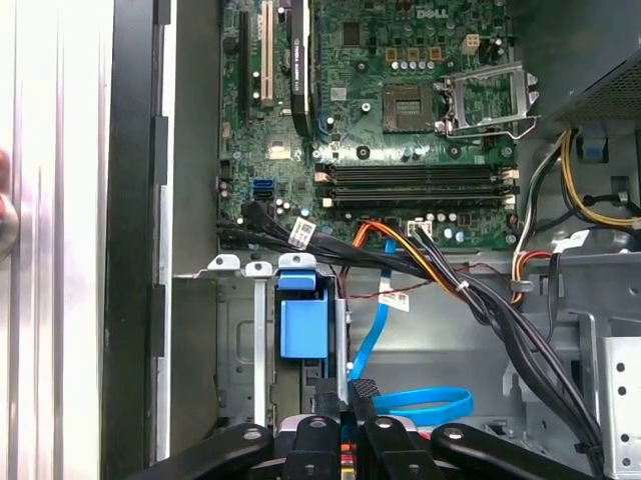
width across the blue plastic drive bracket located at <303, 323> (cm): 2.1
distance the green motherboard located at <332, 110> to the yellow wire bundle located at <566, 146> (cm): 18.7
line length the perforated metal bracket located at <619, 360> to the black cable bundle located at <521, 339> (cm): 5.8
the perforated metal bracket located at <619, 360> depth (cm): 17.2
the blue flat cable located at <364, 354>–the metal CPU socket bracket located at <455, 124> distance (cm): 20.0
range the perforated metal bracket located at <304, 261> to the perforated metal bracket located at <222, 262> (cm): 3.8
